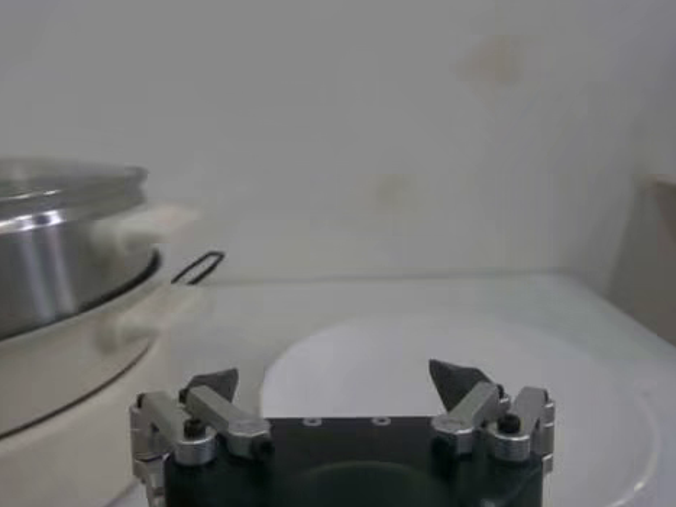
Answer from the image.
(1) Quick one: the point at (x=498, y=459) nearer the lens than the point at (x=226, y=352)?
Solution: Yes
(2) Quick sanity check: the point at (x=120, y=396) more than 60 cm out from the camera?
Solution: No
(3) Tell me the distance from the camera to the point at (x=125, y=302). (in cm)
Solution: Roughly 30.7 cm from the viewpoint.
(4) The point at (x=219, y=133): more than 40 cm from the lens or not?
Solution: Yes
(5) How far away from the viewer does the point at (x=397, y=233) sit? (in cm)
Solution: It's about 76.6 cm away.
